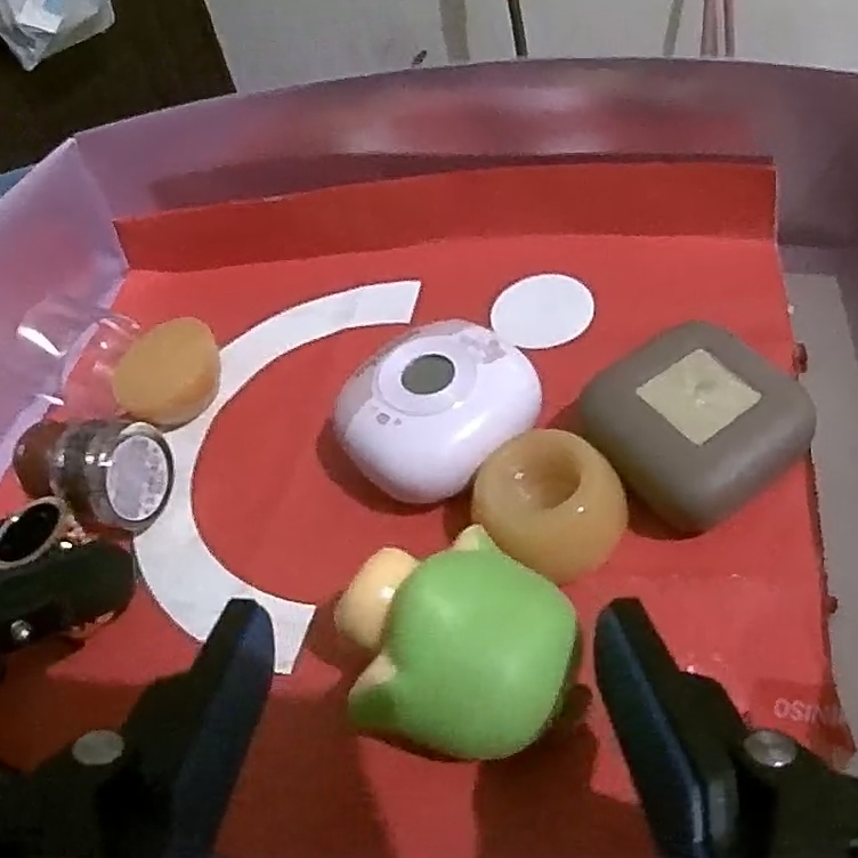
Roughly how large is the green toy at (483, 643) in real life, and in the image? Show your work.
True size ≈ 3.7 cm
Opposite edges: (373, 659), (578, 630)
Apparent size = √((578 - 373)² + (659 - 630)²) = 207 px
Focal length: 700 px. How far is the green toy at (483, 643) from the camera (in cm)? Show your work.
Depth = focal length × true size / apparent size = 700 × 3.7 / 207 = 12.5 cm
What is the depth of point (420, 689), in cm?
11.5
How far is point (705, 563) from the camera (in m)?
0.148
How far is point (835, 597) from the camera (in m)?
0.136
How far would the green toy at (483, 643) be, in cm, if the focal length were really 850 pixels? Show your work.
Depth = focal length × true size / apparent size = 850 × 3.7 / 207 = 15.2 cm
